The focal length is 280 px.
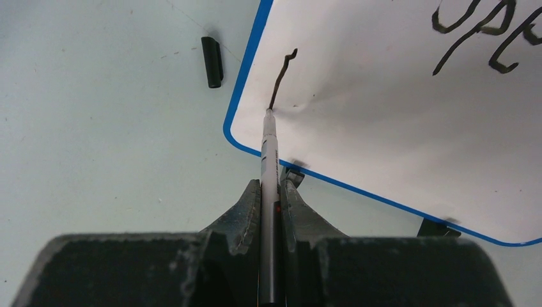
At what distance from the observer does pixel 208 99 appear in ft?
0.789

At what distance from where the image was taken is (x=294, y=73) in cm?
16.4

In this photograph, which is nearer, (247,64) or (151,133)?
(247,64)

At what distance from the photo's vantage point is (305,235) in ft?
0.258

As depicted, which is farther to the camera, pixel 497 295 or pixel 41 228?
pixel 41 228

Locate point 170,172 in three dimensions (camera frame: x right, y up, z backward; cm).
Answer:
(-8.9, -1.5, -23.9)

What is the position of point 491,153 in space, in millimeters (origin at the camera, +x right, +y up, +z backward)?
(147, 1, -183)

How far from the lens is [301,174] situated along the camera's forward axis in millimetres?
230

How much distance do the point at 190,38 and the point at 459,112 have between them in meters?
0.212

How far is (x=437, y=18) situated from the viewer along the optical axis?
0.129m

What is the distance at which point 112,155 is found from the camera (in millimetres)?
233

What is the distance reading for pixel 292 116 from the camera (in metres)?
0.190

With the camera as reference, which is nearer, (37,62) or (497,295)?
(497,295)

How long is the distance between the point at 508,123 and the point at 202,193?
0.225m

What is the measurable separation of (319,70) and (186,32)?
0.139 meters

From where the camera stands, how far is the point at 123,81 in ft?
0.759

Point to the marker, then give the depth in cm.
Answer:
(269, 146), 15.8 cm
